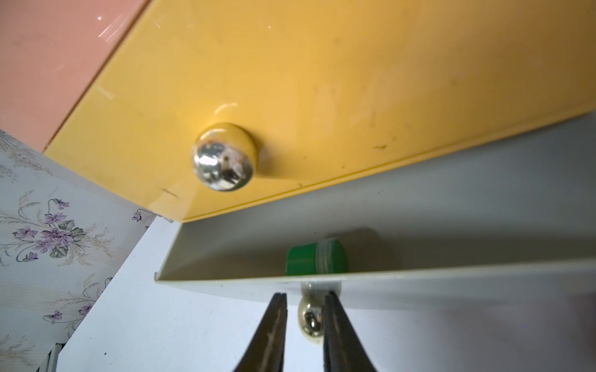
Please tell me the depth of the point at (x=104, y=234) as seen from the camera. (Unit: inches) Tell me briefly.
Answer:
The point at (x=104, y=234) lies at roughly 17.2 in from the camera.
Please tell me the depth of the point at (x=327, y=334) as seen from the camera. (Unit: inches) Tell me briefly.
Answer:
The point at (x=327, y=334) lies at roughly 2.9 in from the camera.
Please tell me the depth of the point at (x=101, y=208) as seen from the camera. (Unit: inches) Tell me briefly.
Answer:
The point at (x=101, y=208) lies at roughly 16.8 in from the camera.
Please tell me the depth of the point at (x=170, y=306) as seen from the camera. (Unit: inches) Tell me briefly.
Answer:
The point at (x=170, y=306) lies at roughly 10.8 in from the camera.
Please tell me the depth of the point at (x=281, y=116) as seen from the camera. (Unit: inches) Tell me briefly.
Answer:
The point at (x=281, y=116) lies at roughly 2.4 in from the camera.
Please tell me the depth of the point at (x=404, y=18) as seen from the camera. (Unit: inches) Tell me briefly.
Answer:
The point at (x=404, y=18) lies at roughly 1.7 in from the camera.
